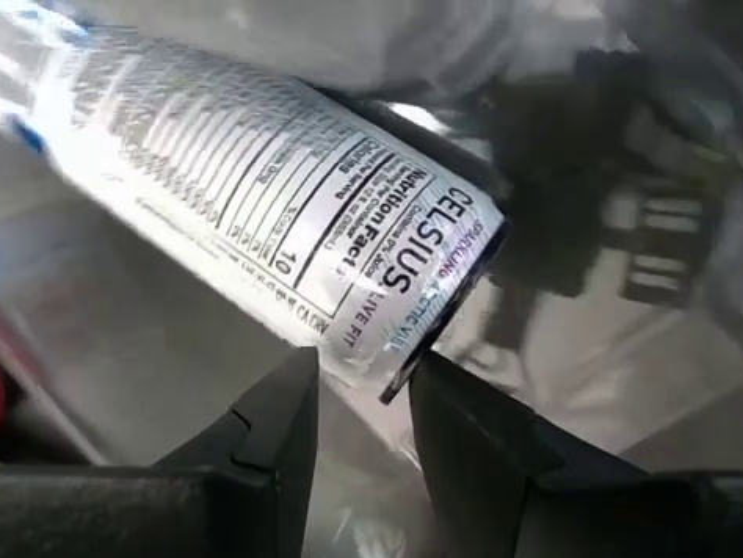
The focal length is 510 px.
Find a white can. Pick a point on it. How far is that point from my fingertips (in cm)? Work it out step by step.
Where the fingertips would meet: pixel (365, 376), depth ~ 11.0 cm
White can: pixel (267, 204), depth ~ 10.5 cm
Forward = object depth - fingertip depth = 10.5 - 11.0 = -0.5 cm
Right of the fingertips ~ -2.1 cm
Down from the fingertips ~ -3.6 cm
Straight-line distance = sqrt(forward**2 + right**2 + down**2) = sqrt((-0.5)**2 + (-2.1)**2 + (-3.6)**2) = 4.2 cm
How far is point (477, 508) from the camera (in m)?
0.072
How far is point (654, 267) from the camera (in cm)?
14.2
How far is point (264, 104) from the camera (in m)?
0.115
